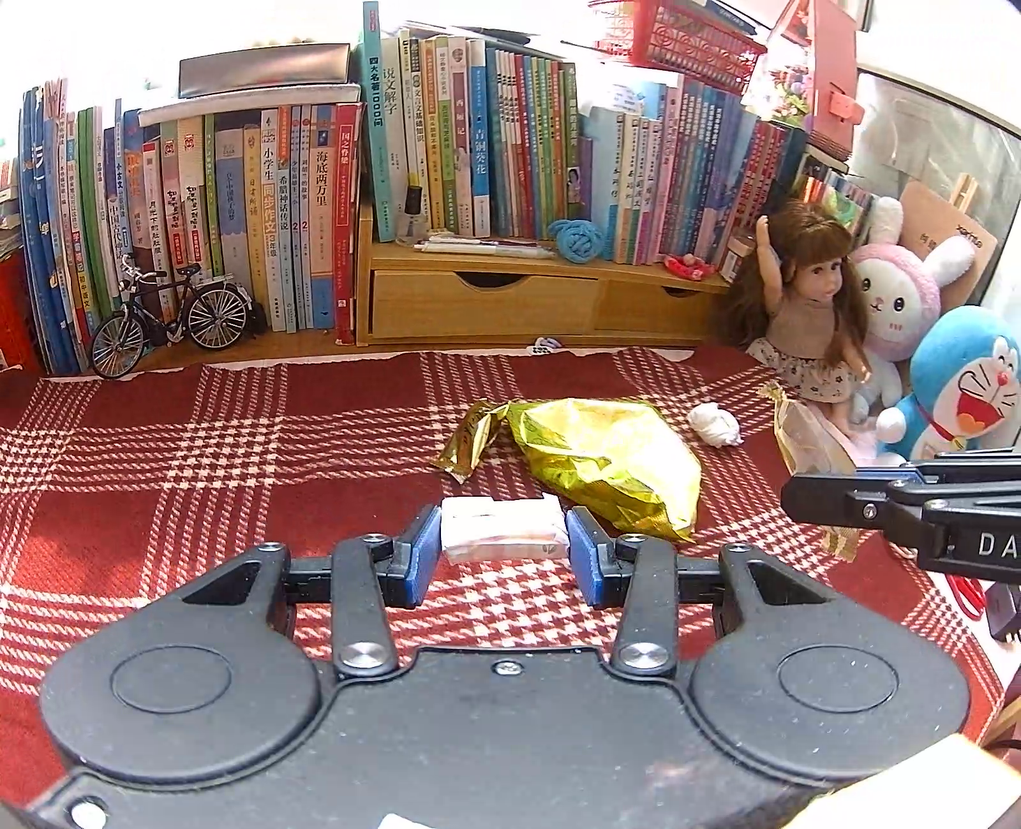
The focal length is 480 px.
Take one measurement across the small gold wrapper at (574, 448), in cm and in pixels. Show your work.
True span: about 17.7 cm
Opposite edges: (465, 416), (699, 486)
Span in the image = sqrt((699 - 465)^2 + (486 - 416)^2) = 244 px
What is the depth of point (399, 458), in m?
0.340
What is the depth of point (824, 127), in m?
0.445
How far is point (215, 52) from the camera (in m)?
0.275
